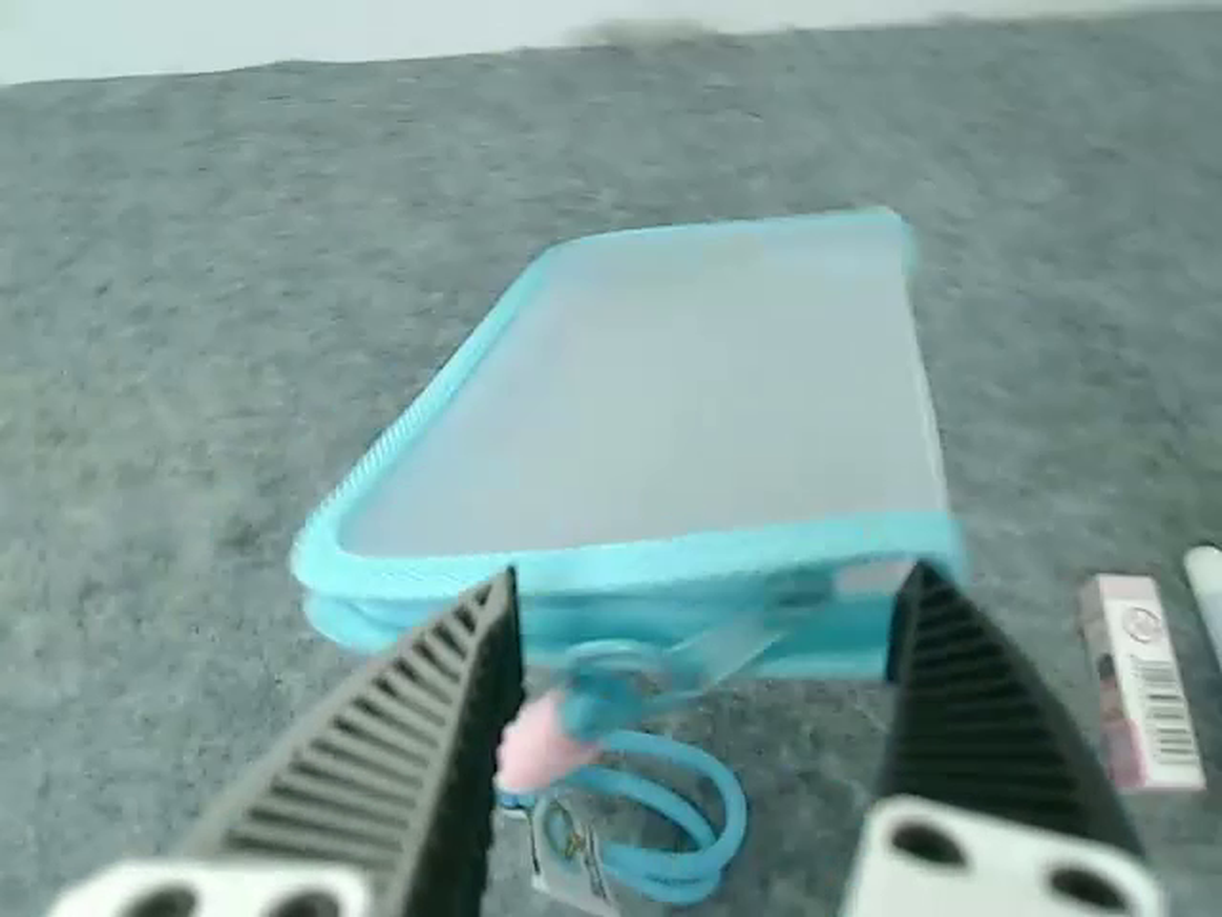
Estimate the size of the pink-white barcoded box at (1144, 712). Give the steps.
Actual size ≈ 5.7 cm
Edge pixels: (1120, 575), (1159, 792)
Size in pixels = √((1159 - 1120)² + (792 - 575)²) = 220 px
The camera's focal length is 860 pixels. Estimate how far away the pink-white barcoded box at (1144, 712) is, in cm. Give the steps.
Depth = focal length × actual size / size in pixels = 860 × 5.7 / 220 = 22.3 cm
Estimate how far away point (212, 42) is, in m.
0.34
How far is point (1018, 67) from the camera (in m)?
0.33
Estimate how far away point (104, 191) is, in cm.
31.9
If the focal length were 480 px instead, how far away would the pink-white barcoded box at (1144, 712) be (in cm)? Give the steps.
Depth = focal length × actual size / size in pixels = 480 × 5.7 / 220 = 12.4 cm
